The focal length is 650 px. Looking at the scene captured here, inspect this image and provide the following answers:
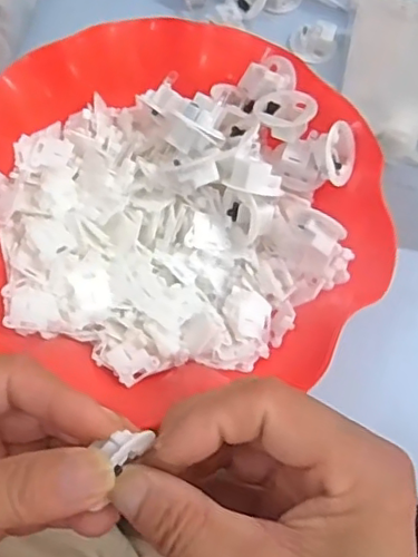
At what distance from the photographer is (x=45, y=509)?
0.664 ft

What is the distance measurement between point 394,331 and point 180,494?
0.212 metres

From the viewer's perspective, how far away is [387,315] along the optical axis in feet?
1.283

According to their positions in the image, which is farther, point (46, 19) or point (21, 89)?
point (46, 19)

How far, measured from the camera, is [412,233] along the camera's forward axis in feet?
1.341

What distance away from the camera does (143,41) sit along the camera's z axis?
0.370 m

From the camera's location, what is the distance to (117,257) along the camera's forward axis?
13.79 inches

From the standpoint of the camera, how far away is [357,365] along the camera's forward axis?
0.382 meters

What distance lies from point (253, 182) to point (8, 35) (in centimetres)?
19.0

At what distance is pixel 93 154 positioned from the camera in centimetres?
35.6

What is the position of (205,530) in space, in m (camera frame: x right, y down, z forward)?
(-0.001, 0.080, 0.208)

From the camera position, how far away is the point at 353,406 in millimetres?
376

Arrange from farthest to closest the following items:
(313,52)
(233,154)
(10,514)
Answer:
(313,52)
(233,154)
(10,514)

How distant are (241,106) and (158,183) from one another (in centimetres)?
6.9

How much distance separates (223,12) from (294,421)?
32.4 centimetres

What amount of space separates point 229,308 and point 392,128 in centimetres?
16.6

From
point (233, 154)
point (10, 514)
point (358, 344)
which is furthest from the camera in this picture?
point (358, 344)

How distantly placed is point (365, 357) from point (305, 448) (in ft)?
0.619

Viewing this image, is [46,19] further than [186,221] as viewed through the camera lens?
Yes

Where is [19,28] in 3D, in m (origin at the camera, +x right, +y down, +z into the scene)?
(-0.121, -0.159, 0.401)

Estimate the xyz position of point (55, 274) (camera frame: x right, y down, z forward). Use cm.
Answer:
(-7.9, -0.2, 32.4)

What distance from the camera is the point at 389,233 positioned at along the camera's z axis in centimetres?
33.0

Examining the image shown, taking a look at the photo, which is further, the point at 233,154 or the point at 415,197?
the point at 415,197
